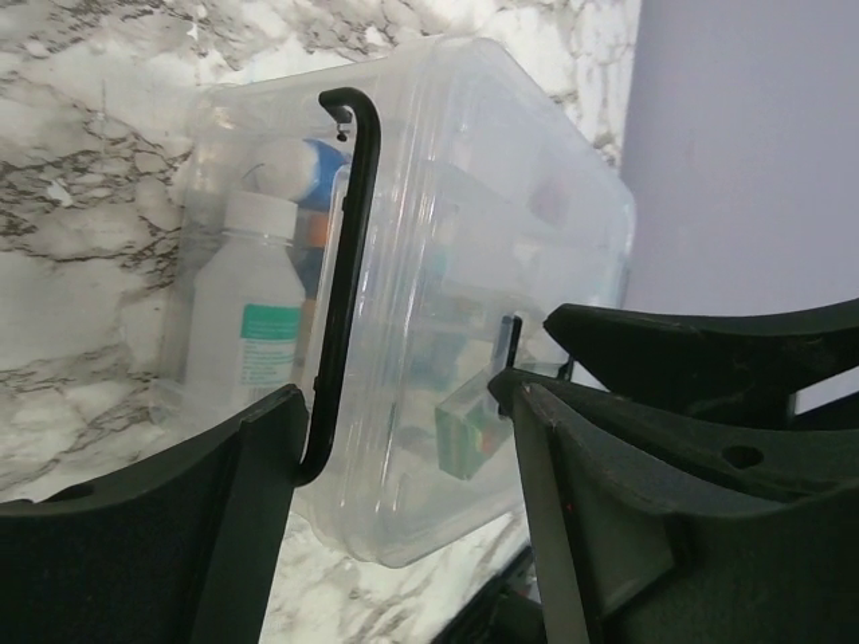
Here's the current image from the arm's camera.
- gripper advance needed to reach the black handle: 6.1 cm.
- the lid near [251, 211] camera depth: 22.6 cm.
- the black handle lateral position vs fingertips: Left: 1.9 cm.
